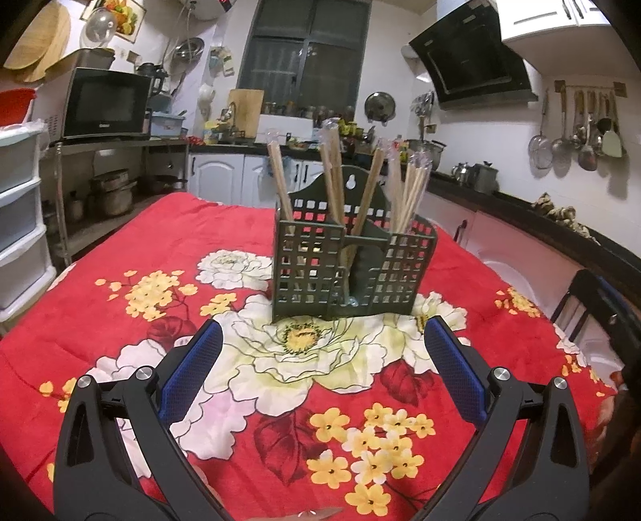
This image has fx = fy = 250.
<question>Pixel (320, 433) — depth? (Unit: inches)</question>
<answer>around 5.4in</answer>
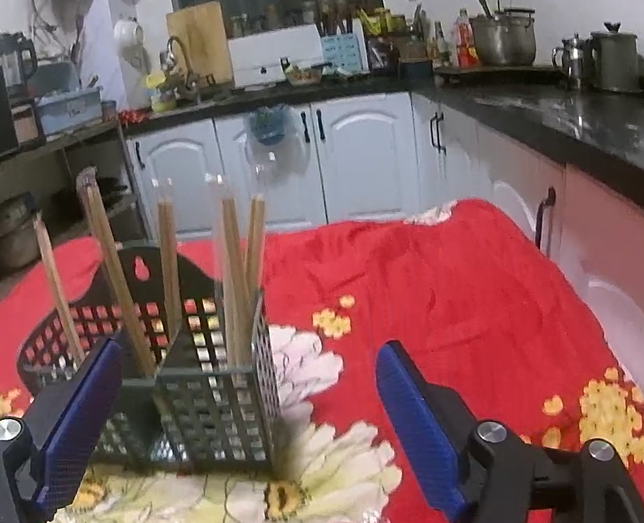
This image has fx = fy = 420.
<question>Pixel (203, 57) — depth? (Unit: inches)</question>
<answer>around 76.6in</answer>
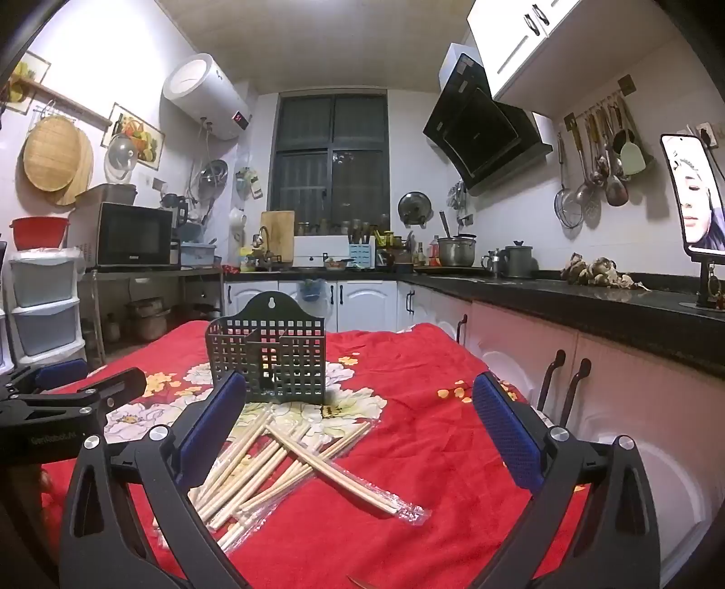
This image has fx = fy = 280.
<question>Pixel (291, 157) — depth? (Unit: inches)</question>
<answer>around 97.0in</answer>
